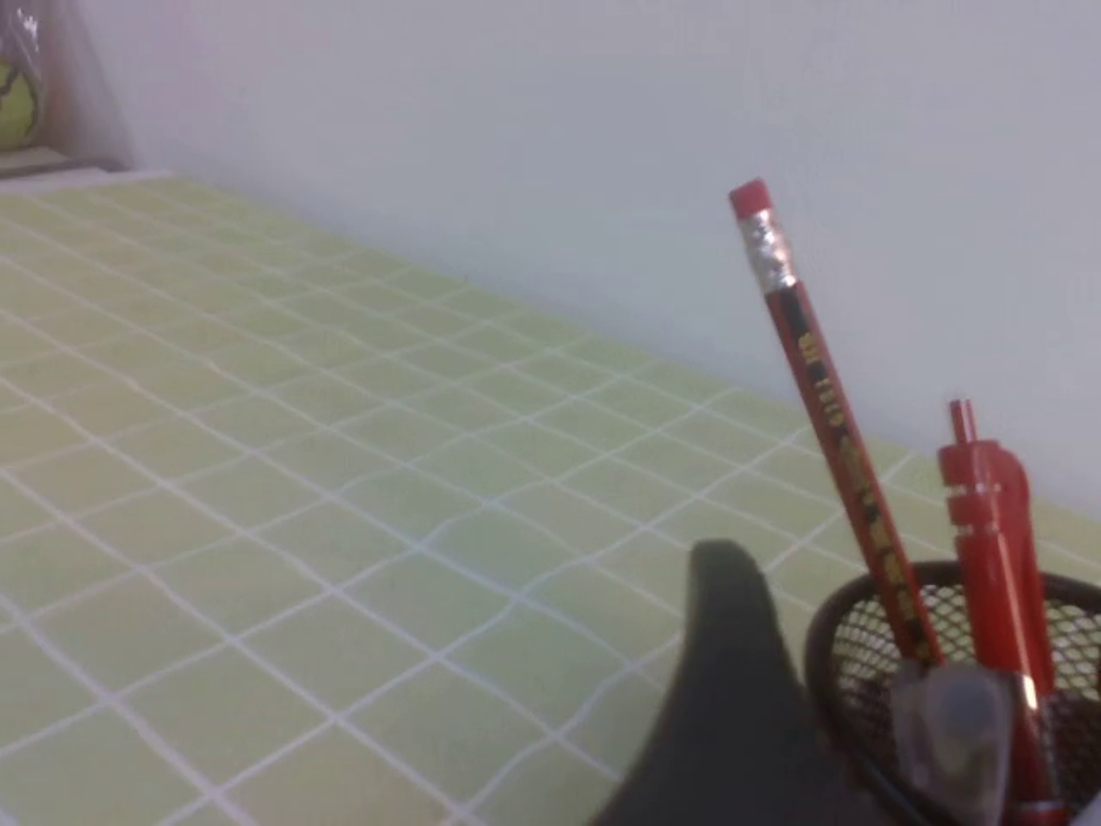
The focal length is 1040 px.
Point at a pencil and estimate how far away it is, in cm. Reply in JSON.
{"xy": [826, 413], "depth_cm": 20.2}
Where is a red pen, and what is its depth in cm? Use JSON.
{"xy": [990, 515], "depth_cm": 20.8}
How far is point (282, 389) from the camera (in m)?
0.50
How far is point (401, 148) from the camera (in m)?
0.68
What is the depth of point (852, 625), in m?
0.21
